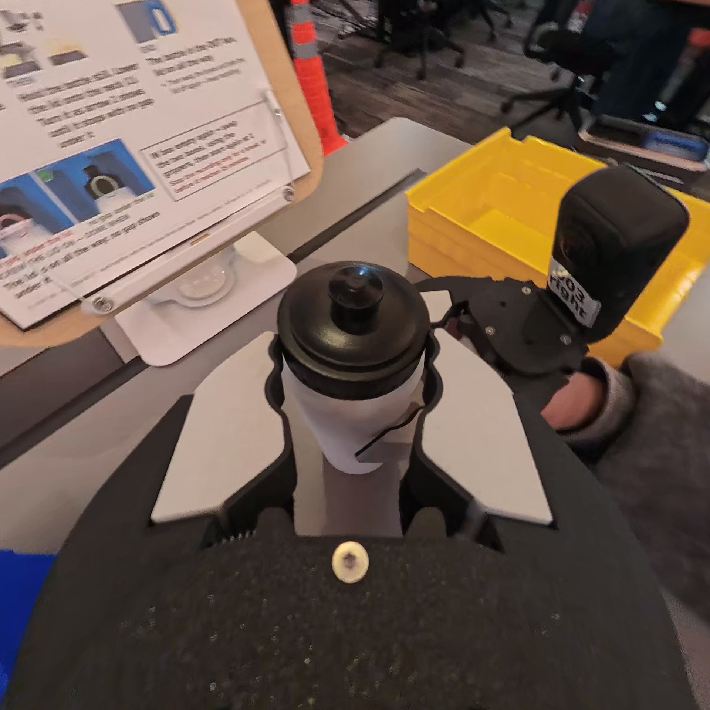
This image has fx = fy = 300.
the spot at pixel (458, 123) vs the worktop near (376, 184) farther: The spot at pixel (458, 123).
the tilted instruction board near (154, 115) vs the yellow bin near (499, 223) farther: The yellow bin.
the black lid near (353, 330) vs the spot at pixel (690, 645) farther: The spot at pixel (690, 645).
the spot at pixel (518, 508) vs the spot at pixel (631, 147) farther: The spot at pixel (631, 147).
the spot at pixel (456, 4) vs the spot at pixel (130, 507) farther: The spot at pixel (456, 4).
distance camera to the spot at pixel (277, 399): 10.2 cm.
